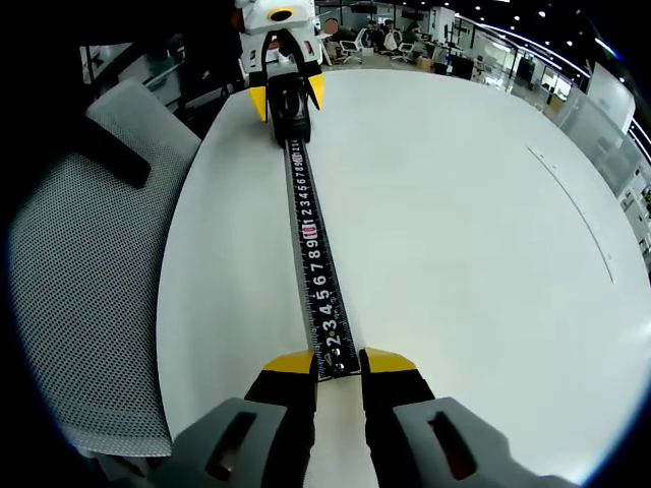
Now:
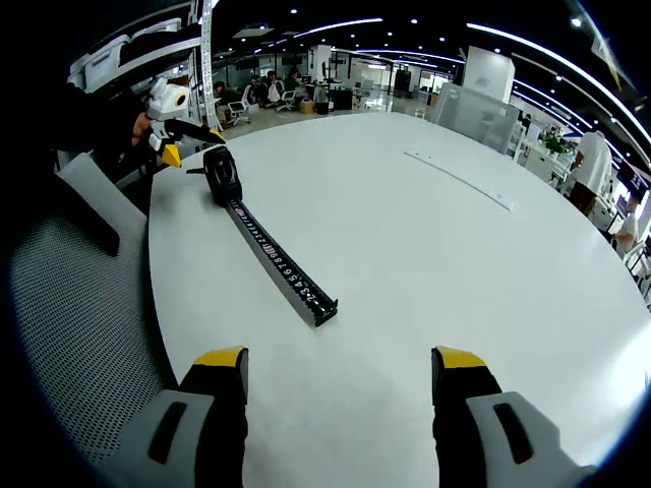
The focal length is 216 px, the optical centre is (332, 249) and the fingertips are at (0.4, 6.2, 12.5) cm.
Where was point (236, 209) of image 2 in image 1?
[294, 155]
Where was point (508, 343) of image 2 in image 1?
out of view
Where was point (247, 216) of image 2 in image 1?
[305, 167]
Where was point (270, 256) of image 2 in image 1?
[303, 237]
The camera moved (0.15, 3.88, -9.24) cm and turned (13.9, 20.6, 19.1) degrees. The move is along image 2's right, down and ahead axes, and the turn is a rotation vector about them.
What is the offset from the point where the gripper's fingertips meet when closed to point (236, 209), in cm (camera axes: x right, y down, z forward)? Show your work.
In image 1: (294, 155)
Lens distortion: too large to triangulate
Estimated depth ≈ 29.1 cm
Right of the camera ≈ -14.1 cm
Down from the camera ≈ -5.9 cm
Offset = (right, down, depth) - fingertips = (-14.1, -5.9, 29.1) - (0.4, 6.2, 12.5) = (-14.5, -12.1, 16.6) cm
If I closed now, would that point be between the fingertips? no
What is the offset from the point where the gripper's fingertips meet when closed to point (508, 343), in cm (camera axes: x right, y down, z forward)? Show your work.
In image 1: out of view, so can't triangulate
Estimated depth ≈ 16.1 cm
Right of the camera ≈ 19.1 cm
Down from the camera ≈ 10.2 cm
Offset = (right, down, depth) - fingertips = (19.1, 10.2, 16.1) - (0.4, 6.2, 12.5) = (18.7, 4.0, 3.6) cm
If I closed now, would that point be between the fingertips? no
